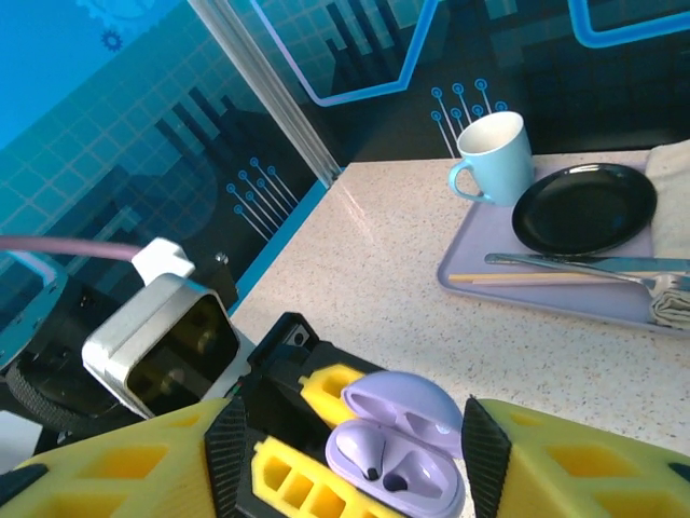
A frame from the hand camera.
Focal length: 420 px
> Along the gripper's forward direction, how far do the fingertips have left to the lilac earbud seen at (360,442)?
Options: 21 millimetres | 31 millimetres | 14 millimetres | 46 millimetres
31 millimetres
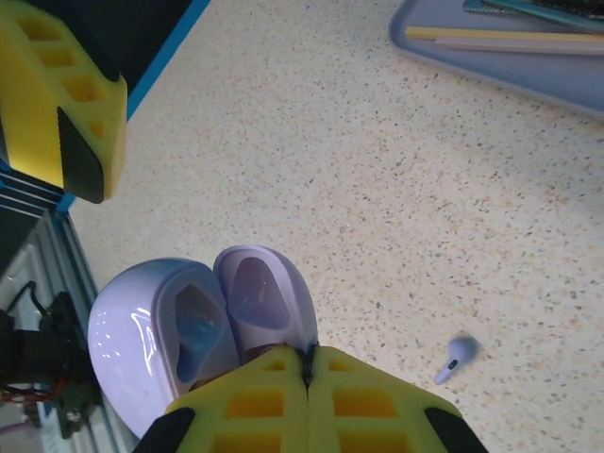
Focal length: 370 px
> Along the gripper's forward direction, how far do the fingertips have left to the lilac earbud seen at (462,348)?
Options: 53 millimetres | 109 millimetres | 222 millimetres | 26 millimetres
109 millimetres
